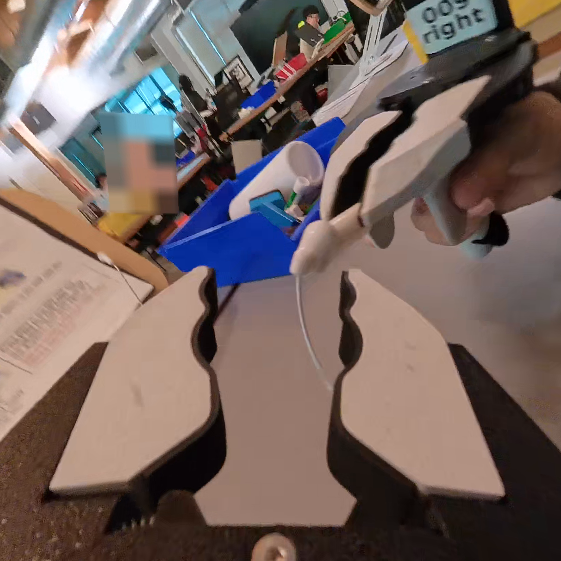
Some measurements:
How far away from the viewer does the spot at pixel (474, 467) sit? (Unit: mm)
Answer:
The spot at pixel (474, 467) sits about 63 millimeters away.
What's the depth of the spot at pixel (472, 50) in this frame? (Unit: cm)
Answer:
Somewhere near 20.4 centimeters.
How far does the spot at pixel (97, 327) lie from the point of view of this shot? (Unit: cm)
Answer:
Depth: 37.2 centimeters.
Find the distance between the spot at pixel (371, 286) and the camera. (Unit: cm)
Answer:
The spot at pixel (371, 286) sits about 11.4 centimeters away.
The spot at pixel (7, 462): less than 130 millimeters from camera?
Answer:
Yes.
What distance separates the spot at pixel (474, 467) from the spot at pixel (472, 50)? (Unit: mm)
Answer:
approx 218 millimeters
